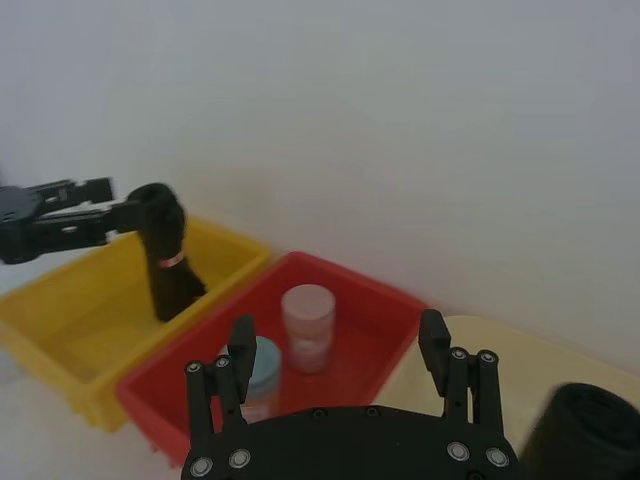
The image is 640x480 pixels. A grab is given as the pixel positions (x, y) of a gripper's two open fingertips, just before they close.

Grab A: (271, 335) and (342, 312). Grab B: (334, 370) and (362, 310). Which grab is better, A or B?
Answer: A

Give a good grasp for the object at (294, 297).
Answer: [[273, 323], [344, 324]]

